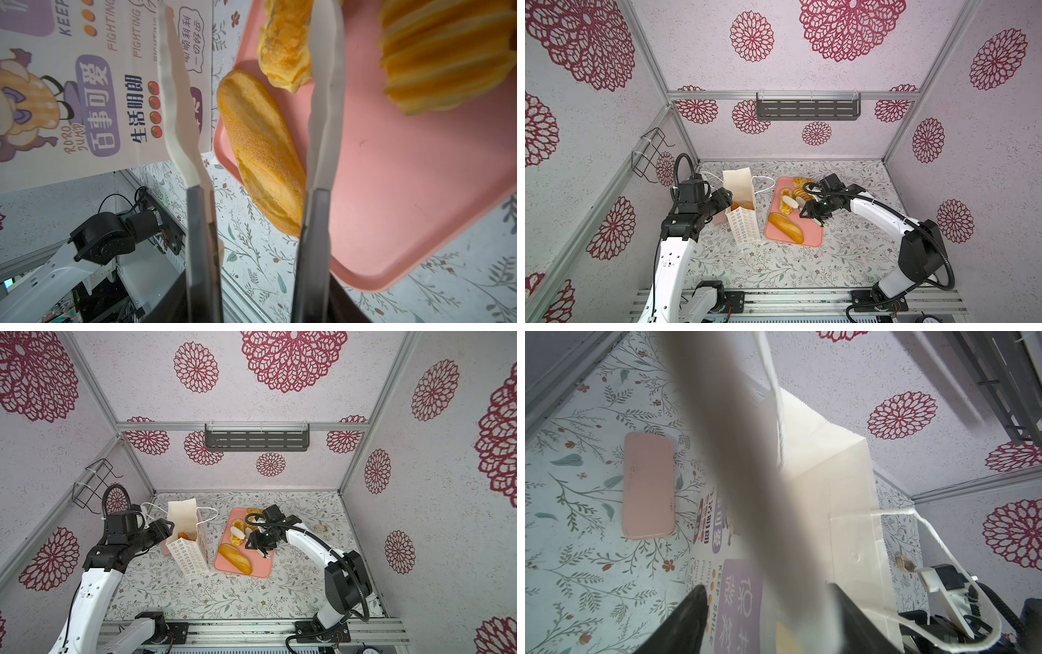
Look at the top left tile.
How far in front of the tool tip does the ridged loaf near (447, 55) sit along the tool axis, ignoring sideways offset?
0.06 m
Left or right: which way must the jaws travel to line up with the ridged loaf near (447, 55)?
right
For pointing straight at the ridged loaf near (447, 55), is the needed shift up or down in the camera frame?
up
